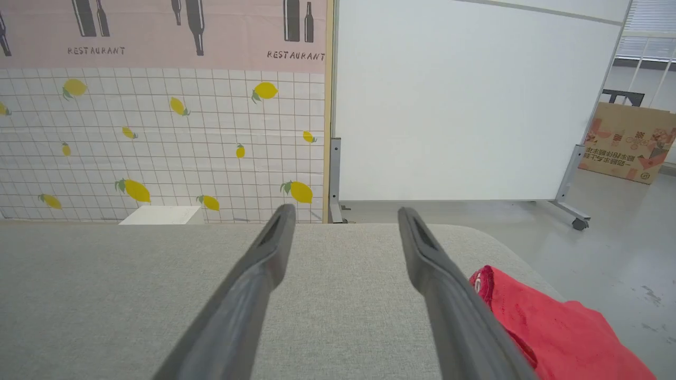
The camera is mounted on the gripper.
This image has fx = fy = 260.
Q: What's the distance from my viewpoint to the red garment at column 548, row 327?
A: About 10.2 inches from the camera.
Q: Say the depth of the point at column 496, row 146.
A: Estimated at 44.9 inches.
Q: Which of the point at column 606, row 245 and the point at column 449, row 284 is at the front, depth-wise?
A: The point at column 449, row 284 is closest.
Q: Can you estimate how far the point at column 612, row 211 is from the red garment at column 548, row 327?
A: Around 69.3 inches, point to point.
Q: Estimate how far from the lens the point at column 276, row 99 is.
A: 32.6 inches or so.
